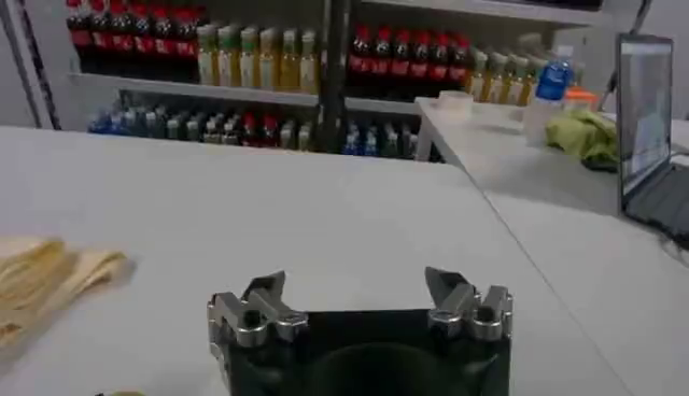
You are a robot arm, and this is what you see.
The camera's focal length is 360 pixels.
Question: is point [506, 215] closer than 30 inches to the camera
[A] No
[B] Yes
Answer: B

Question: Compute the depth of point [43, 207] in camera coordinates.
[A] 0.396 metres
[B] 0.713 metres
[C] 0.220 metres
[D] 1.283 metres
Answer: A

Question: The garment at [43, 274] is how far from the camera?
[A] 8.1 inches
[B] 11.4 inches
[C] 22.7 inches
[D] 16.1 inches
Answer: B

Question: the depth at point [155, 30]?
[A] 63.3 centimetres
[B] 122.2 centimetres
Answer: B

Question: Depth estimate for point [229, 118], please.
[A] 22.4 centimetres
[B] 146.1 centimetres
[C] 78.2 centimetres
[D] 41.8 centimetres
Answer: B

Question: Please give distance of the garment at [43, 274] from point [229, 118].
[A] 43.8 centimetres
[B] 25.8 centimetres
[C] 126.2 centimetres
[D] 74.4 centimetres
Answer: C

